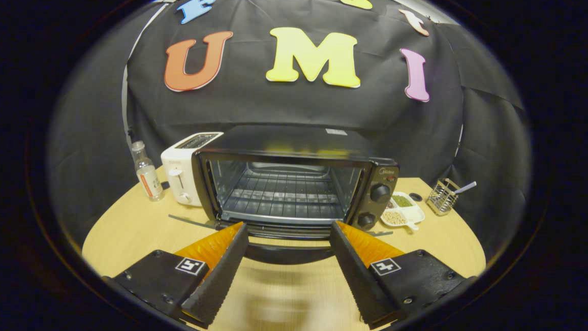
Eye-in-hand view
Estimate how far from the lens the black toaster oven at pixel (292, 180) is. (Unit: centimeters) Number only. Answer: 45.1
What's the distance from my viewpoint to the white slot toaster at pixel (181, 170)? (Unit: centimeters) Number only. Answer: 31.2
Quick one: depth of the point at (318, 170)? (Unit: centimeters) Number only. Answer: 50.1
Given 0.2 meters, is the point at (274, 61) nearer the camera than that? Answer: no
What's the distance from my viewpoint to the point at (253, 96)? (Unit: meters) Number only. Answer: 0.534
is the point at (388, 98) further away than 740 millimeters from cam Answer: no
